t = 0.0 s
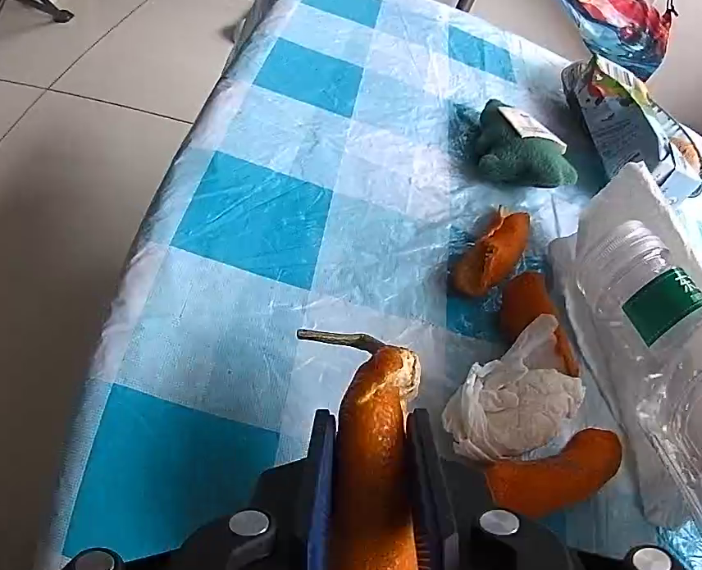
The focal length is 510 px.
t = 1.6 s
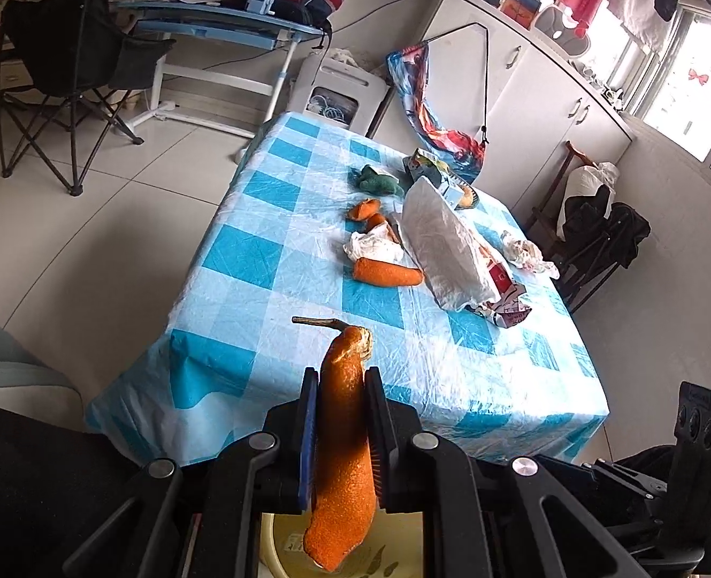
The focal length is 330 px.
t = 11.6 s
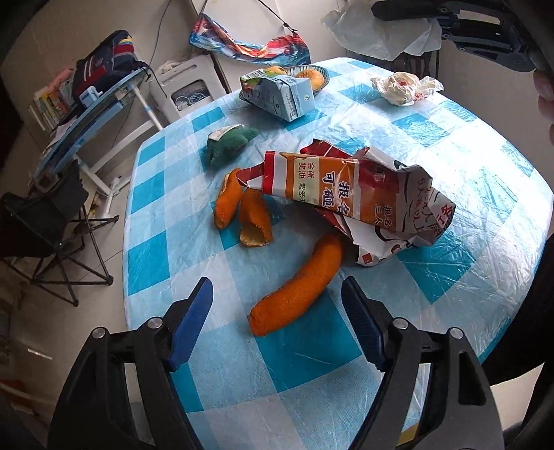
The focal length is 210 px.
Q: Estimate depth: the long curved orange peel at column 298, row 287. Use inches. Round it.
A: Approximately 5 inches.
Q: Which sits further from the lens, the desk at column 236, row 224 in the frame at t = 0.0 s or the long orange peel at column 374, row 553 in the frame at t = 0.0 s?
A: That would be the desk.
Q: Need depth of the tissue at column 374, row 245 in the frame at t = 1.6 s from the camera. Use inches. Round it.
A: The depth is 12 inches.
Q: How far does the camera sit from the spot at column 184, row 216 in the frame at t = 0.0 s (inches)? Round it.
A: Its depth is about 7 inches.
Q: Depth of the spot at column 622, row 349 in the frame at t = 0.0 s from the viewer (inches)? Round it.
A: Around 7 inches.
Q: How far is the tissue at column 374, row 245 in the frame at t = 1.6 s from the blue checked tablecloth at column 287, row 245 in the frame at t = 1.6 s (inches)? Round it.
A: Just about 3 inches.
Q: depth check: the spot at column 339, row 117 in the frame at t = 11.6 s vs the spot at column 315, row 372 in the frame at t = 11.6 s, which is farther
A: Looks like the spot at column 339, row 117 in the frame at t = 11.6 s.
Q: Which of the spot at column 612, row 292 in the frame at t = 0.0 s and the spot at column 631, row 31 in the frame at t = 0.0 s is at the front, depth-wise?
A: The closer one is the spot at column 612, row 292 in the frame at t = 0.0 s.
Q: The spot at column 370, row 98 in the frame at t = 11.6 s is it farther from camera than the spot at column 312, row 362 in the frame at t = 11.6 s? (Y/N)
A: Y
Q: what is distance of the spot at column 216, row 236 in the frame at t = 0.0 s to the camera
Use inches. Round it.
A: About 7 inches from the camera.
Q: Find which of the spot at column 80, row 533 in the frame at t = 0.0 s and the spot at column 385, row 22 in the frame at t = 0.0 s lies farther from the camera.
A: The spot at column 385, row 22 in the frame at t = 0.0 s.
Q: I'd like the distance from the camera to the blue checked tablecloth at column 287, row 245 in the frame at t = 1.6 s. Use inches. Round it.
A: Looks like 11 inches.
